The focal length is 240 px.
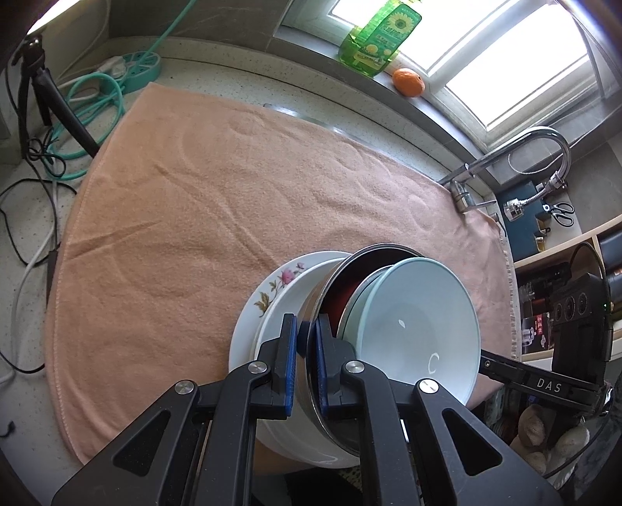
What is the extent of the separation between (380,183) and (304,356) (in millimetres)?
286

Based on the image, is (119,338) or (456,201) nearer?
(119,338)

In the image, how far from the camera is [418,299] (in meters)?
0.14

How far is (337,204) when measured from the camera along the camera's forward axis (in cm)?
27.2

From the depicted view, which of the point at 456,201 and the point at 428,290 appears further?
the point at 456,201

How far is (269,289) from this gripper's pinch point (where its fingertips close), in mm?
63

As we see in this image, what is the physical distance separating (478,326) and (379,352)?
84mm

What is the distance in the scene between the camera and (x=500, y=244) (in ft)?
1.67

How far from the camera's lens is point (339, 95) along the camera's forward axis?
0.40 m

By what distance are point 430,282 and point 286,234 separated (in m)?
0.14

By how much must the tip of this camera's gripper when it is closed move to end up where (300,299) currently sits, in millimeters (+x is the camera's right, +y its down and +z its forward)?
(-4, -5, 38)

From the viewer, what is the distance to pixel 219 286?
0.634 ft

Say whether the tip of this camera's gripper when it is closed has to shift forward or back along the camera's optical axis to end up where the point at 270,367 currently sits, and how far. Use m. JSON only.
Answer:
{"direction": "back", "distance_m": 0.052}

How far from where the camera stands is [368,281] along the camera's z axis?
0.12m

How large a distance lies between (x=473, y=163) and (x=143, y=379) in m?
0.59

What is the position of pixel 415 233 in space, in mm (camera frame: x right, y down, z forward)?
(159, -36, 321)

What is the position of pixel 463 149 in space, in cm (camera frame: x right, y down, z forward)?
(42.0, -29.0, 49.0)

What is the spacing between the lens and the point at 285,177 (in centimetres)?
25.3

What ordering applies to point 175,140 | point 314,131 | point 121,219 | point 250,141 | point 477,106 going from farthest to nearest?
point 477,106 > point 314,131 > point 250,141 > point 175,140 > point 121,219

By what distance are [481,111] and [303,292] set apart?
2.750 feet

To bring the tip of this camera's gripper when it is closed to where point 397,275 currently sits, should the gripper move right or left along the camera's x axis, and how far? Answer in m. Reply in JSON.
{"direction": "right", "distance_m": 0.051}

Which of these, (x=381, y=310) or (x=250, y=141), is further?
(x=250, y=141)

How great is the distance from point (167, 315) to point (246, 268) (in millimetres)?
81

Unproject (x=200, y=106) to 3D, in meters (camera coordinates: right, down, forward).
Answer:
(-0.134, -0.192, 0.235)

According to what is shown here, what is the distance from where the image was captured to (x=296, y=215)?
0.798 ft

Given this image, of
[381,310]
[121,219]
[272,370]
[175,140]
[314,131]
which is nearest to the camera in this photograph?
[272,370]

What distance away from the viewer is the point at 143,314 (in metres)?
0.16
